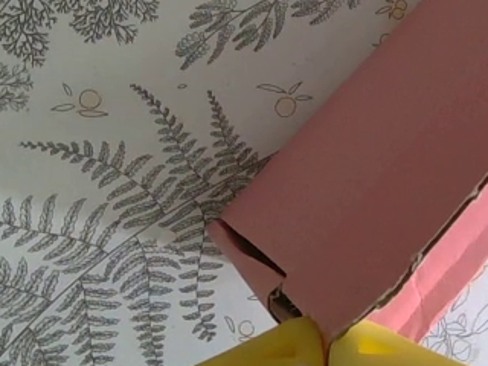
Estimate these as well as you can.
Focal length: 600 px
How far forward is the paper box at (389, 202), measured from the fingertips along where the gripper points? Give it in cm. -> The paper box at (389, 202): 2.4 cm.
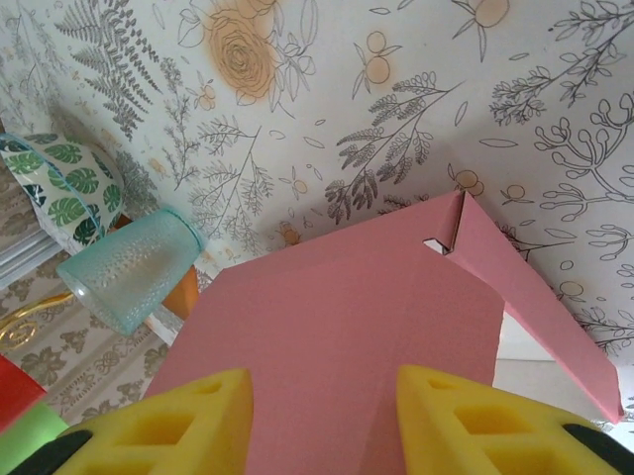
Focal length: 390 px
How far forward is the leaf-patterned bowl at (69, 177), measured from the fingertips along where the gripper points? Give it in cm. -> The leaf-patterned bowl at (69, 177): 22.5 cm.
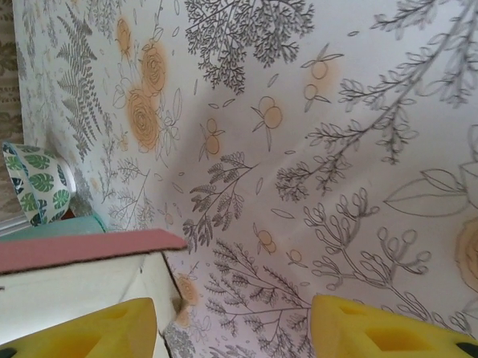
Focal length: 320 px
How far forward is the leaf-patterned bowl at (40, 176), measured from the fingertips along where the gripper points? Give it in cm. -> The leaf-patterned bowl at (40, 176): 25.8 cm.
